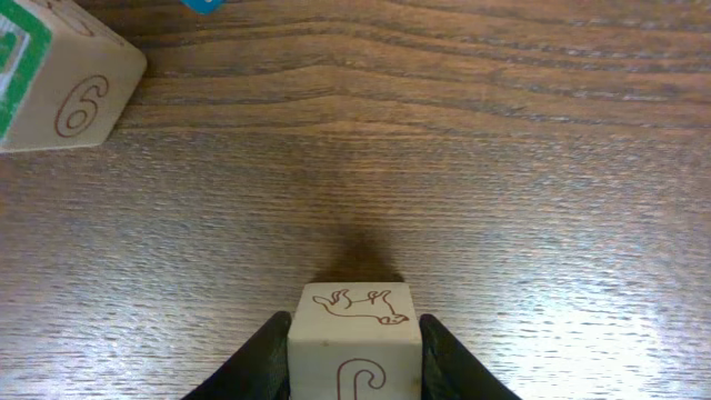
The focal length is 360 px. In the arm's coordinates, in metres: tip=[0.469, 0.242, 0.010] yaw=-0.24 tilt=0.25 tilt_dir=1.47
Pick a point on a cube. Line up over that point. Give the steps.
Cube: at (72, 68)
Spot straight below the gripper: (351, 331)
Error right in the image ~ -0.061 m
Error up in the image ~ 0.065 m
Image right, in the arm's axes = (cos(yaw), sin(yaw)) = (cos(-0.24), sin(-0.24)) = (0.971, -0.238)
Image up, in the arm's axes = (-sin(yaw), cos(yaw)) = (0.238, 0.971)
Move = error right * image right + error up * image up = -0.061 * (0.971, -0.238) + 0.065 * (0.238, 0.971) = (-0.044, 0.078) m
Target = tip + move = (0.469, 0.242) + (-0.044, 0.078) = (0.425, 0.320) m
Length of the move = sqrt((-0.044)**2 + 0.078**2) = 0.090 m
Already lined up (within 0.02 m)? 0.090 >= 0.02, so no
